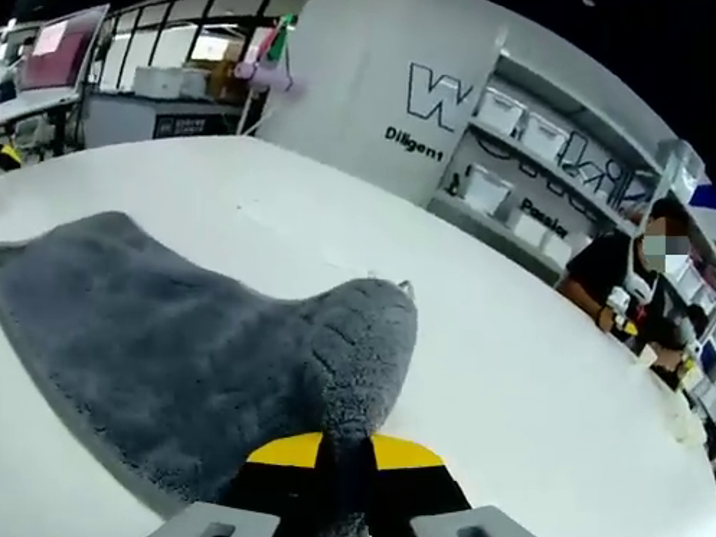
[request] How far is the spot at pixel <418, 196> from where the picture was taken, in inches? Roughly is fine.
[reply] 102 inches.
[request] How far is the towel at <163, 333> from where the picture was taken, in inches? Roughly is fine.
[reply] 6 inches.
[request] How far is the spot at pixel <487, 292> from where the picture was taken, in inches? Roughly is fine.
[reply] 22 inches.
